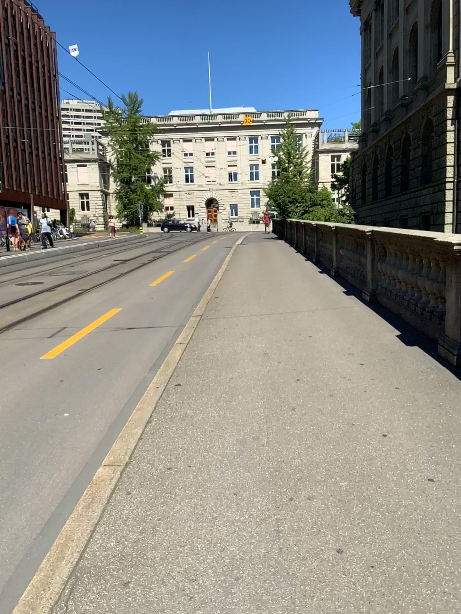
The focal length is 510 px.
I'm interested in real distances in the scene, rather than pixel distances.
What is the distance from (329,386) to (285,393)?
0.35 meters

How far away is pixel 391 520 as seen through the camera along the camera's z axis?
2271mm

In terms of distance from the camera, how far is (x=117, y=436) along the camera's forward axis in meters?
3.35

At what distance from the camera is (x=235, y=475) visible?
9.04 feet

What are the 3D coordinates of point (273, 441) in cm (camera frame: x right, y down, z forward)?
(26, 83, 313)

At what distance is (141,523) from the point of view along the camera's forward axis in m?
2.37

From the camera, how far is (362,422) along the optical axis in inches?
130

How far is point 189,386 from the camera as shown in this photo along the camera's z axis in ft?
13.8

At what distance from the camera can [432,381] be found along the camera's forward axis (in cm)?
395

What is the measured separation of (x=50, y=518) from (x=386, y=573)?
5.28ft

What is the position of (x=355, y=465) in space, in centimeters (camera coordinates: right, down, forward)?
(67, 87, 277)

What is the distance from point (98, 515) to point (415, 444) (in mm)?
1790

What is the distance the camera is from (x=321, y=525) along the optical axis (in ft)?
7.46

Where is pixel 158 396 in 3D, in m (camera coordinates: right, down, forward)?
(-0.58, 0.72, 4.07)

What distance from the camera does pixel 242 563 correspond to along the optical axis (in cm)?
206

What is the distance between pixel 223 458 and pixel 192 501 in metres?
0.46

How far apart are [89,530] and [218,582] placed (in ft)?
2.38
